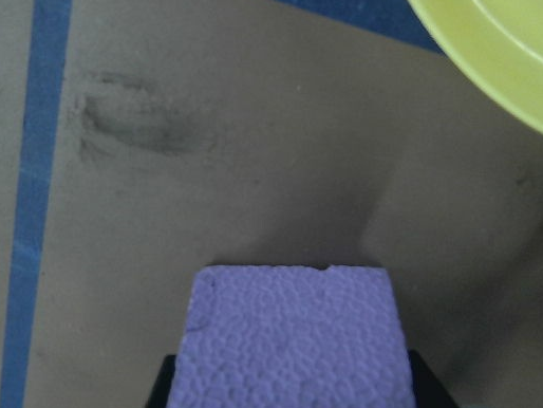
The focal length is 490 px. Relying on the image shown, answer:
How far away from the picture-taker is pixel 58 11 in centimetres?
12.5

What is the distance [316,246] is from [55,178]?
83 millimetres

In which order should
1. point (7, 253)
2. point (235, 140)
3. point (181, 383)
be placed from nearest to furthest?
point (181, 383) → point (235, 140) → point (7, 253)

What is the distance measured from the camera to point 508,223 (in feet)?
0.472

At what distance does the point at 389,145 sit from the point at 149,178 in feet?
0.230

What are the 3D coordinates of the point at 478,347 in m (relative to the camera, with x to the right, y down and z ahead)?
(0.069, 0.048, 0.166)

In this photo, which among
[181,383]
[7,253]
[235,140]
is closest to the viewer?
[181,383]

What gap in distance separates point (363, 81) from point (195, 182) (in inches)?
2.19

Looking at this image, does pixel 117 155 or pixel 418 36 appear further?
pixel 117 155

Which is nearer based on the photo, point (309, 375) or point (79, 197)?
point (309, 375)

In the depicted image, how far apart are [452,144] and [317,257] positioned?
5.2cm

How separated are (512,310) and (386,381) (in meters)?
0.067

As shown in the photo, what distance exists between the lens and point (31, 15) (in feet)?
0.412

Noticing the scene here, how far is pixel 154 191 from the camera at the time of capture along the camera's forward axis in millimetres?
147

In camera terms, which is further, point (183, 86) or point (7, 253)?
point (7, 253)

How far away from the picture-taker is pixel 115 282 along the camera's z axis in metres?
0.164

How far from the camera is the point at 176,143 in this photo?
0.139 metres

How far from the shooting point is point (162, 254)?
0.517 ft

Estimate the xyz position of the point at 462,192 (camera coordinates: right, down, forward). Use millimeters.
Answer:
(54, -3, 141)

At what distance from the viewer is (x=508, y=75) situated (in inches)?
4.34

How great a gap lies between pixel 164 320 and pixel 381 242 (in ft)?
0.261

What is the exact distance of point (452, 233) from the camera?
147 millimetres

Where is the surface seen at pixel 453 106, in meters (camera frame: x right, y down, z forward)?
(0.048, -0.026, 0.129)
